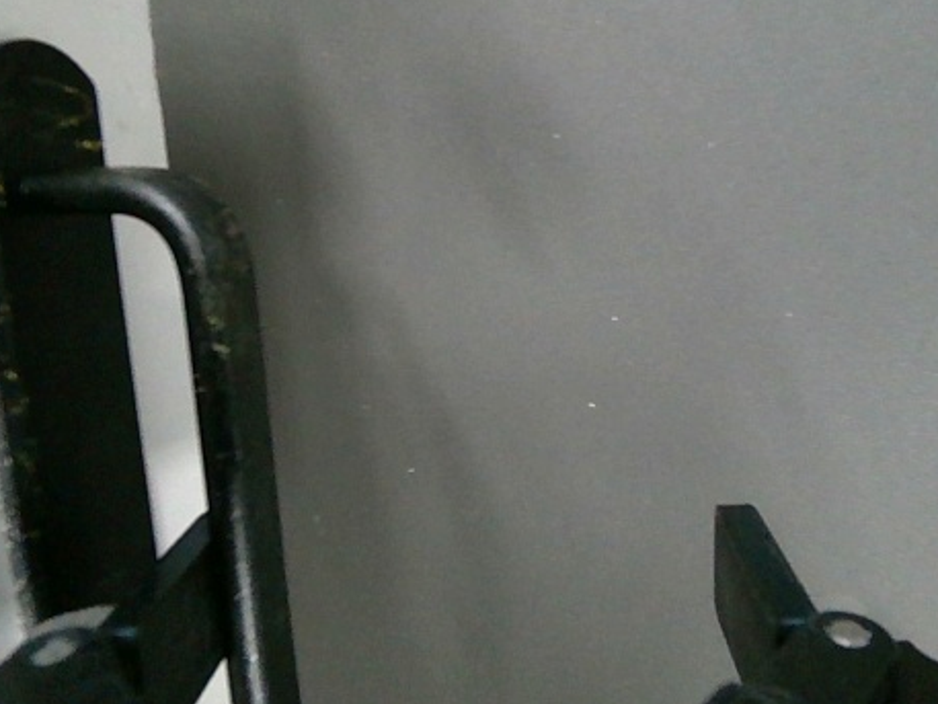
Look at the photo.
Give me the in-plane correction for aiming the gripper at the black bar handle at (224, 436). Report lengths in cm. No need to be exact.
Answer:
4 cm left / 4 cm up
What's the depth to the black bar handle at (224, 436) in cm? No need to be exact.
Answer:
12 cm
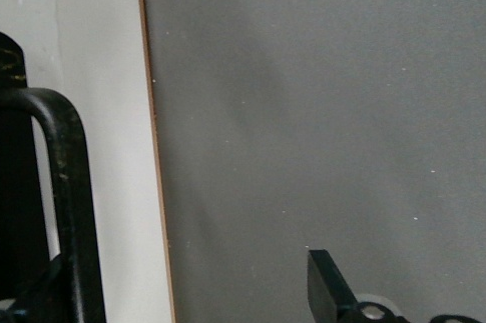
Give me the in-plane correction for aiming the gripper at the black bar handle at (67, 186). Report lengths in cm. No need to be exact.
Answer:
4 cm left / 5 cm up
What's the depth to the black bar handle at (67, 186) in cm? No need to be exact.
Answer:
12 cm
